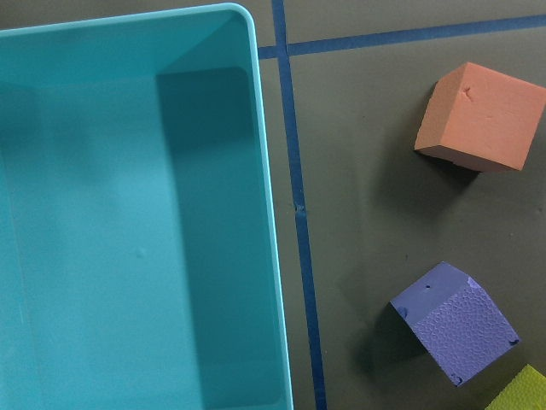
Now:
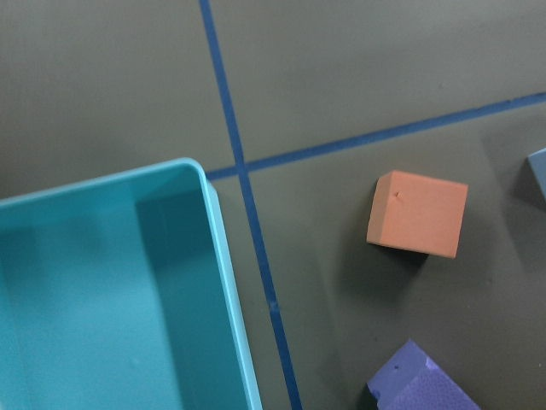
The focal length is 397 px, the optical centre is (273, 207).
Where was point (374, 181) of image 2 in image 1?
[433, 83]
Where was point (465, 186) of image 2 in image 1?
[545, 91]
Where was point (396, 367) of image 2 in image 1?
[427, 286]
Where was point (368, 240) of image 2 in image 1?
[417, 147]
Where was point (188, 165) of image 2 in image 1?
[237, 10]
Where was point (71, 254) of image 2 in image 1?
[78, 126]
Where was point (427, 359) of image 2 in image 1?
[469, 278]
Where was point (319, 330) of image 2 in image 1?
[347, 242]
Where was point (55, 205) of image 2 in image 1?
[68, 50]
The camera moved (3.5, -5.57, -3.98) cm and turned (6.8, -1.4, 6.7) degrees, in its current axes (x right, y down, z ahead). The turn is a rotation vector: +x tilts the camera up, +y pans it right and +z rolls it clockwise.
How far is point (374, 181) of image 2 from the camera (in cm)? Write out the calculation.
In image 1: (433, 83)
Lens distortion: small
With the camera's turn undone = (433, 83) rotated by (-6.8, 1.4, -6.7) degrees = (426, 114)
Shift in y = 114 - 181 = -67 px
Pixels from centre = 114 - 207 = -93 px
Depth = (focal length * move down - pixels from centre * move ahead) / shift = (397 * (-5.57) - (-93) * (-3.98)) / (-67) = (-2211.29 - 370.14) / (-67) = -2581.43 / (-67) = 38.5 cm
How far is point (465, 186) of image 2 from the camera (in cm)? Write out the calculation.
In image 1: (545, 91)
Lens distortion: small
With the camera's turn undone = (545, 91) rotated by (-6.8, 1.4, -6.7) degrees = (538, 108)
Shift in y = 108 - 186 = -78 px
Pixels from centre = 108 - 207 = -99 px
Depth = (focal length * move down - pixels from centre * move ahead) / shift = (397 * (-5.57) - (-99) * (-3.98)) / (-78) = (-2211.29 - 394.02) / (-78) = -2605.31 / (-78) = 33.4 cm
